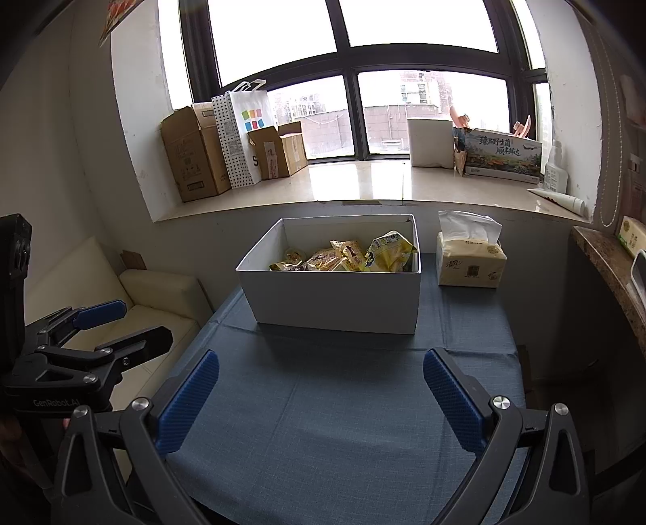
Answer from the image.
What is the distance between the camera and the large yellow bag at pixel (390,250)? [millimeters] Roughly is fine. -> 387 mm
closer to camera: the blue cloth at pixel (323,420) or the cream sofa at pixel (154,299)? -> the blue cloth
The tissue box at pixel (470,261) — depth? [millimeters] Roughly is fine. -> 398 mm
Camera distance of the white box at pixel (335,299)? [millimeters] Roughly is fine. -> 369 mm
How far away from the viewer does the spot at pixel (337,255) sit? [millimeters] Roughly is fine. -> 450 mm
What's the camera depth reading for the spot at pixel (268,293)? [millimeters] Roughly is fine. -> 401 mm
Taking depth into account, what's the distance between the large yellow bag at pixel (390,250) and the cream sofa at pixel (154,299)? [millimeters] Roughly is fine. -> 1087 mm
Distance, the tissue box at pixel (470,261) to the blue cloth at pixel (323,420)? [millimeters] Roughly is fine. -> 368 mm
